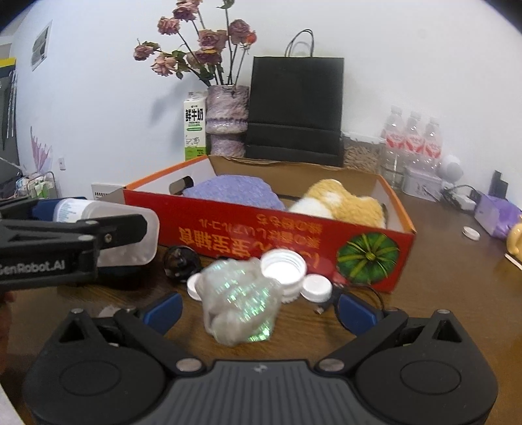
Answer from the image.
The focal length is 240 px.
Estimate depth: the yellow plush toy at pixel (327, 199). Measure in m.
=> Around 0.264 m
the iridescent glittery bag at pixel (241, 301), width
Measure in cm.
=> Around 5.7 cm
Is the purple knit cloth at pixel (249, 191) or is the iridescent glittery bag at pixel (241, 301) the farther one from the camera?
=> The purple knit cloth
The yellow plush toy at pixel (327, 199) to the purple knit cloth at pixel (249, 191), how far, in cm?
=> Around 16.2 cm
